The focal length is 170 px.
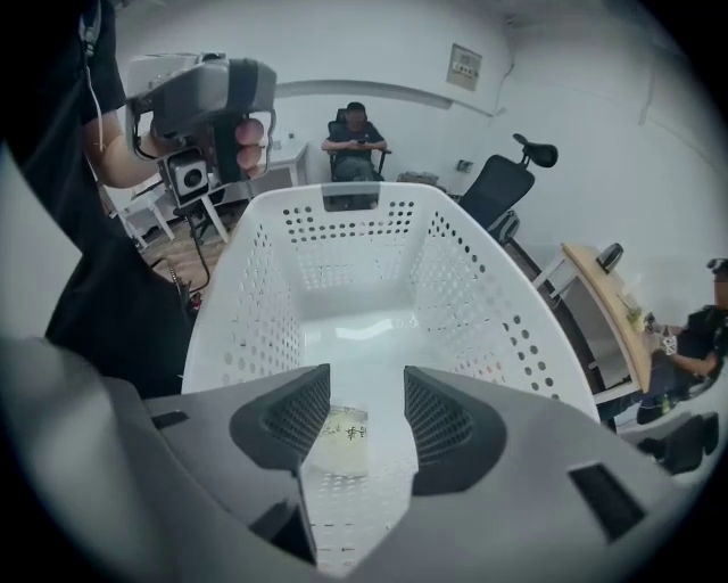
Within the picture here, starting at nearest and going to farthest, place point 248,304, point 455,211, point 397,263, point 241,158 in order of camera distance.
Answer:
point 241,158 < point 248,304 < point 455,211 < point 397,263

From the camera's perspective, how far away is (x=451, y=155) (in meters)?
2.11

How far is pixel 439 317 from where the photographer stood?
0.29 meters

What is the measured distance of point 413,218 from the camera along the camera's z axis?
26.9 centimetres

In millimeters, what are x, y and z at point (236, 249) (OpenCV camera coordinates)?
(-134, -38, 152)

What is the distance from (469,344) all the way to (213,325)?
29.9cm

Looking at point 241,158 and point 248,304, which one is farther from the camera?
point 248,304

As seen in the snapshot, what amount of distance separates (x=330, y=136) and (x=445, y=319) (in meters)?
2.20

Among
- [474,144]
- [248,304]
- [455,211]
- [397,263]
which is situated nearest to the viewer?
[248,304]

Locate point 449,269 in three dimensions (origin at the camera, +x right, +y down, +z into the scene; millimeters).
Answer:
(128, -27, 245)

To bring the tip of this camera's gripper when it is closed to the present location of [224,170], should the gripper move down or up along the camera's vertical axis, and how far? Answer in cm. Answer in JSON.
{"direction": "up", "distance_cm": 14.9}

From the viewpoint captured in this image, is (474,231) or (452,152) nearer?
(474,231)

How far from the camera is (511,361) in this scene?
0.488 feet

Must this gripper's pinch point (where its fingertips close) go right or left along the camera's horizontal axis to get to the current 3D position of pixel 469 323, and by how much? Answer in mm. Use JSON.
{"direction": "right", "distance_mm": 154}

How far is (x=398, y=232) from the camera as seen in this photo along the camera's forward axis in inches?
11.19

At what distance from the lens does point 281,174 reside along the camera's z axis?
6.326 ft

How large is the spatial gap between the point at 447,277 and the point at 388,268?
11.6 centimetres

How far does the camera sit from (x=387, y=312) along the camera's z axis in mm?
408

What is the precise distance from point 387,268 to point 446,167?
9.736 ft

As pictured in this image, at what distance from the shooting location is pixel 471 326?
0.705 feet

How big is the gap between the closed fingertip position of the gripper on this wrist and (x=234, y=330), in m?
0.12

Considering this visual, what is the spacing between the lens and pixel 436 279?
0.931ft

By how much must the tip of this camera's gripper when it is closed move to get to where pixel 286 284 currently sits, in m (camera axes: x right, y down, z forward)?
(-0.130, -0.058, 0.175)

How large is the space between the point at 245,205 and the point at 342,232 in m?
2.80

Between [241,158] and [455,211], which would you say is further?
[455,211]

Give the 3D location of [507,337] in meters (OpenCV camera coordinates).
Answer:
(0.159, 0.057, 0.156)

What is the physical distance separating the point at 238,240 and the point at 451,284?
0.29 metres
